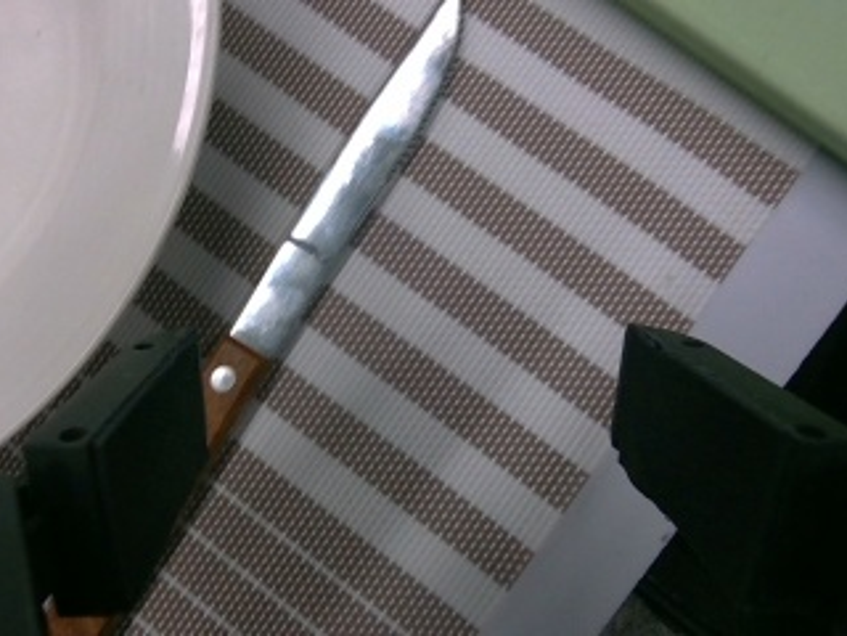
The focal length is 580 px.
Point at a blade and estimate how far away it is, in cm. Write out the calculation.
Position in the image: (371, 160)
Edge pixels: (334, 161), (386, 194)
Apparent size = sqrt((386 - 334)^2 + (194 - 161)^2) = 62 px
Physical size ≈ 1.6 cm
Depth = focal length * physical size / apparent size = 580 * 1.6 / 62 = 15.0 cm
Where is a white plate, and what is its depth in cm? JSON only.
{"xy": [9, 112], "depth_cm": 15.8}
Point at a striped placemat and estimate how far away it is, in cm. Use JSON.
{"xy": [596, 181], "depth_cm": 15.0}
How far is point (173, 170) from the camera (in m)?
0.132
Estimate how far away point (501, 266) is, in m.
0.149
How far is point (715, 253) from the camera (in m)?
0.146
